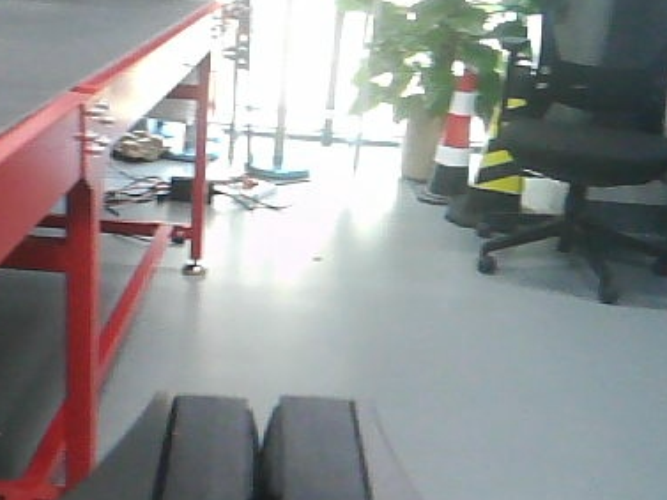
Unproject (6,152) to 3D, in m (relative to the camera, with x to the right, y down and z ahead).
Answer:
(-0.301, -0.090, 0.784)

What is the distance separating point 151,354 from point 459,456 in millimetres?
766

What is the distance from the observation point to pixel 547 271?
9.725 ft

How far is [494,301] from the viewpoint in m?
2.664

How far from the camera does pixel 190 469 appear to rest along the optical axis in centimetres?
10.6

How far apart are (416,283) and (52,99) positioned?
1.828 m

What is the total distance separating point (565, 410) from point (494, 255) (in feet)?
3.417

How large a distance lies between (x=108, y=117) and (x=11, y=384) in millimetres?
965

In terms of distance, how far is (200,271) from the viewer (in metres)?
2.624

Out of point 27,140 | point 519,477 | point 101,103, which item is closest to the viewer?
point 27,140

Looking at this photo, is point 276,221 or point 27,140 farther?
point 276,221

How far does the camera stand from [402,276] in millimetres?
2783

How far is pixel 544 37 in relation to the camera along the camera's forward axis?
3.105 m

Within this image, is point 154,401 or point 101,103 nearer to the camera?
point 154,401

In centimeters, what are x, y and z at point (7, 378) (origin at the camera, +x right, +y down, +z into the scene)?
(-72.6, 28.9, 189.1)

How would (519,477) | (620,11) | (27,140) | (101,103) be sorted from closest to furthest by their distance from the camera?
1. (27,140)
2. (101,103)
3. (519,477)
4. (620,11)

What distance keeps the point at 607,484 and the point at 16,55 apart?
1365 millimetres

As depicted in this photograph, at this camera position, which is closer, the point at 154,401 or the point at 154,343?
the point at 154,401

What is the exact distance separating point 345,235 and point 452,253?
0.368 metres

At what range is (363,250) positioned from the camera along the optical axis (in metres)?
2.971

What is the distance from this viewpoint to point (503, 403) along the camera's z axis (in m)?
2.055

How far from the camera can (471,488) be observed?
5.651 ft

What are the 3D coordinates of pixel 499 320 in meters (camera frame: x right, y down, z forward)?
(0.463, 0.200, 2.518)
